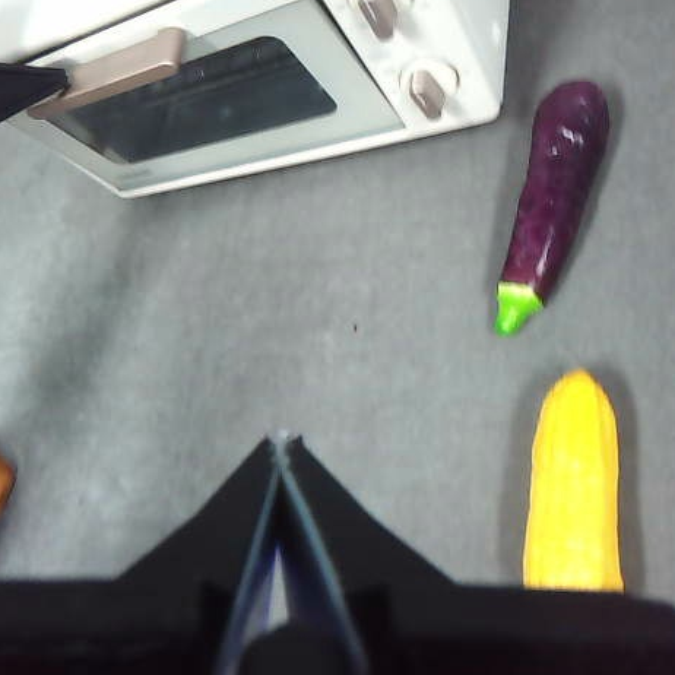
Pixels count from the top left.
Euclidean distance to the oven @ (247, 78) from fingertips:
37.3 cm
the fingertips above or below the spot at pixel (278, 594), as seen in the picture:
above
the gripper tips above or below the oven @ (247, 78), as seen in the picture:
below
